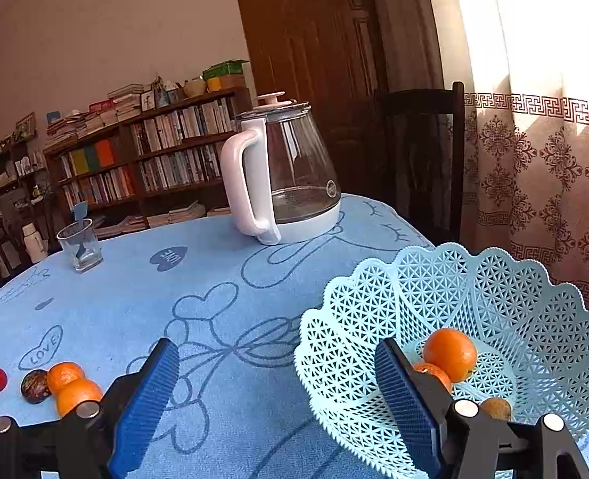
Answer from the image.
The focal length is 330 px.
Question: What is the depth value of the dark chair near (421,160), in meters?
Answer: 1.188 meters

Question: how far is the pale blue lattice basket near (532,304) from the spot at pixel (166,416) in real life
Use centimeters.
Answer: 30.4 centimeters

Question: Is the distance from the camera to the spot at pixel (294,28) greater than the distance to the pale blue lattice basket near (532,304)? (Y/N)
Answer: Y

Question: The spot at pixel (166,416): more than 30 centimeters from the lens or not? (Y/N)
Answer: N

